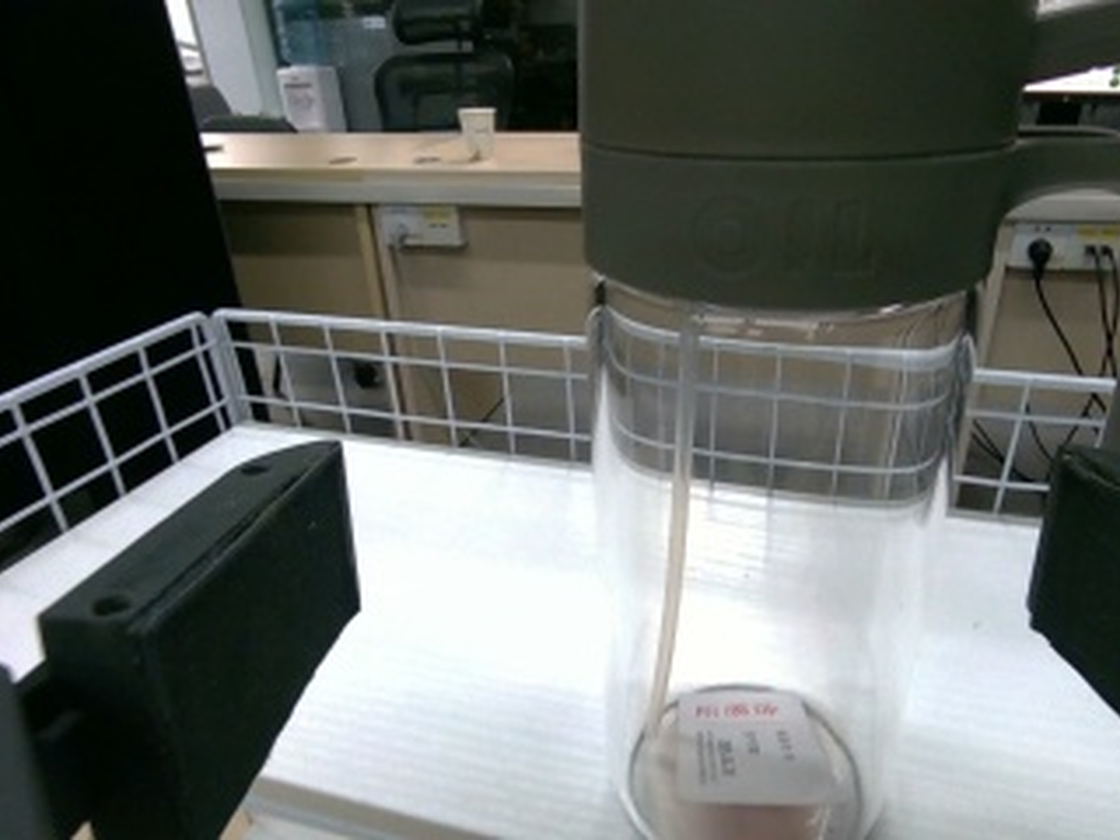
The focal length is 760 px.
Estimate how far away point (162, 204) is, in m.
1.125
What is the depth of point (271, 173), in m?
1.520
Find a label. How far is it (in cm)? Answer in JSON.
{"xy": [754, 761], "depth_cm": 13.1}
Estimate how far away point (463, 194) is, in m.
1.429
